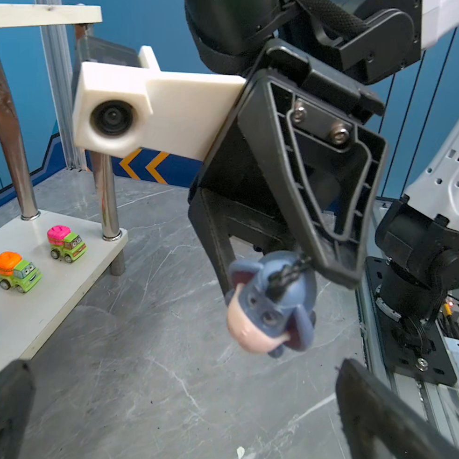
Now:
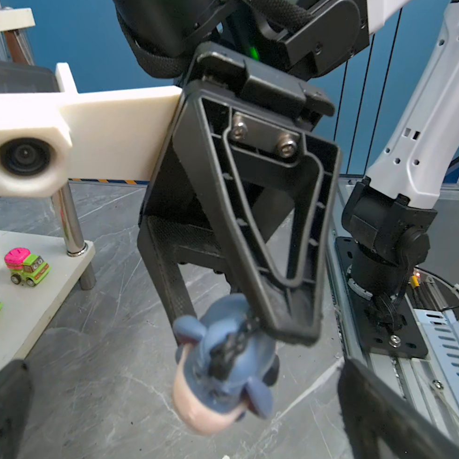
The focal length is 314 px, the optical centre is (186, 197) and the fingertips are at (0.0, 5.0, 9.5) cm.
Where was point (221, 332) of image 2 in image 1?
[277, 265]
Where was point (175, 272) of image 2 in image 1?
[224, 237]
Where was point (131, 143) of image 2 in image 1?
[196, 121]
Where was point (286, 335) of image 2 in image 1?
[333, 274]
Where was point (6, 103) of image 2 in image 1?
[106, 71]
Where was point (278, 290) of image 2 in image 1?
[328, 242]
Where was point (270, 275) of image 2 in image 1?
[321, 228]
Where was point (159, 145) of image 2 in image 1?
[219, 126]
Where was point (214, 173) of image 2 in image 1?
[278, 144]
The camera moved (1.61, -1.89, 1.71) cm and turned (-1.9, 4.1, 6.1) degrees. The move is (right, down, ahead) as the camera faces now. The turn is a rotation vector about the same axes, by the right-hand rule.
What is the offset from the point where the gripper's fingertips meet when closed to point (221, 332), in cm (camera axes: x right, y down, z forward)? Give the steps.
Same point in image 1: (277, 265)
Lens distortion: small
With the camera's turn undone = (277, 265) rotated by (1.9, -4.1, -6.1) degrees = (259, 244)
Parallax in y = 244 - 332 = -88 px
Pixels from centre = 244 - 197 = 47 px
Depth = (focal length * move down - pixels from centre * move ahead) / parallax = (314 * (-1.89) - 47 * 1.71) / (-88) = (-593.46 - 80.37) / (-88) = -673.83 / (-88) = 7.7 cm
Right of the camera ≈ 0.8 cm
Down from the camera ≈ 3.1 cm
From the fingertips = (right, down, depth) - fingertips = (0.8, 3.1, 7.7) - (0.0, 5.0, 9.5) = (0.8, -1.9, -1.8) cm
Would closing now pinch that exact spot? no
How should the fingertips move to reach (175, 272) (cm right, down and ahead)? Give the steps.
Same point in image 1: (224, 237)
Lens distortion: small
With the camera's turn undone = (224, 237) rotated by (1.9, -4.1, -6.1) degrees = (205, 223)
Parallax in y = 223 - 272 = -49 px
Pixels from centre = 223 - 197 = 26 px
Depth = (focal length * move down - pixels from centre * move ahead) / parallax = (314 * (-1.89) - 26 * 1.71) / (-49) = (-593.46 - 44.46) / (-49) = -637.92 / (-49) = 13.0 cm
Right of the camera ≈ -0.5 cm
Down from the camera ≈ 2.9 cm
From the fingertips = (right, down, depth) - fingertips = (-0.5, 2.9, 13.0) - (0.0, 5.0, 9.5) = (-0.5, -2.1, 3.5) cm
Would closing now pinch that exact spot? no
